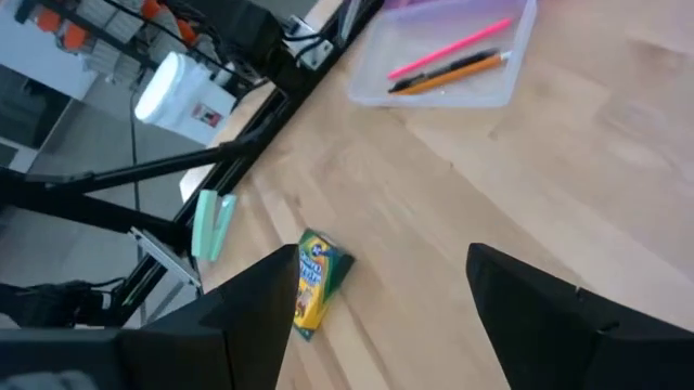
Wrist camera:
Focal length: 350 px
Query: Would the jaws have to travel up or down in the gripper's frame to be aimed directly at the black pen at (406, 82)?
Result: Up
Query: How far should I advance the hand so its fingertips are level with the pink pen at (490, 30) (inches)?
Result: ~13.6 inches
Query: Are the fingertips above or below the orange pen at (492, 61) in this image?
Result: Below
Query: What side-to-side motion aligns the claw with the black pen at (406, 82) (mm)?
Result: 63 millimetres to the right
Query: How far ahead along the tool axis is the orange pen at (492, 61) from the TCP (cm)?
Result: ~31.7 centimetres
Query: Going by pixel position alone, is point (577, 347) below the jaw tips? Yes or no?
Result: Yes
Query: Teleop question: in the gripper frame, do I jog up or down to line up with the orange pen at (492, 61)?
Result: Up
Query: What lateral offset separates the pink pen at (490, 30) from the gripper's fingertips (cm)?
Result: 15.2 centimetres to the right
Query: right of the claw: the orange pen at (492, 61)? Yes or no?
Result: Yes
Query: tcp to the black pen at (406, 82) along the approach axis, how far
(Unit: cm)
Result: ~37.7 centimetres
